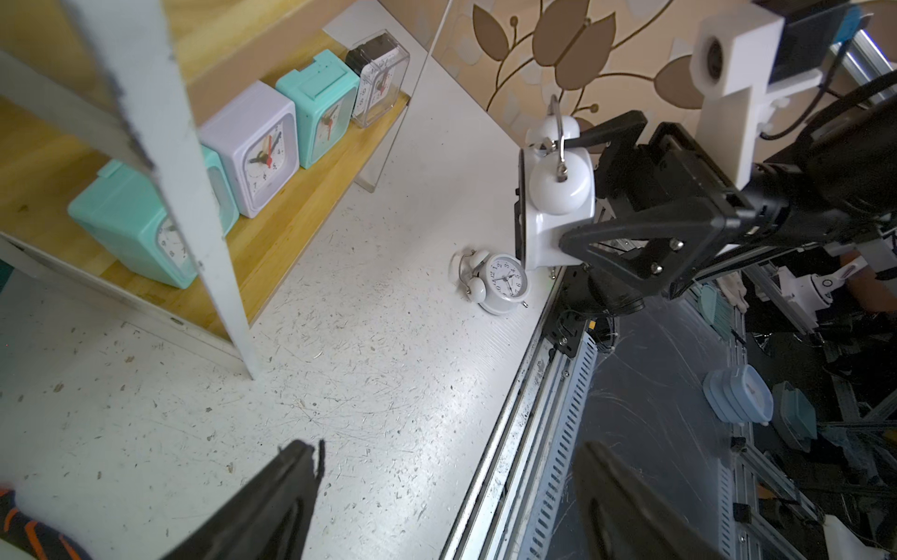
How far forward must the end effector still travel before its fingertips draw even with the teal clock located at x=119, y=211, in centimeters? Approx. 7.8 cm.
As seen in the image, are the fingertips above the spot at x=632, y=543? Yes.
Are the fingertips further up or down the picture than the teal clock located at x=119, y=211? In the picture, the fingertips appear further down.
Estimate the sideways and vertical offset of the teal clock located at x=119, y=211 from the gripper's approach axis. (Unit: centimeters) Shift 14.9 cm to the left and 5.0 cm up.
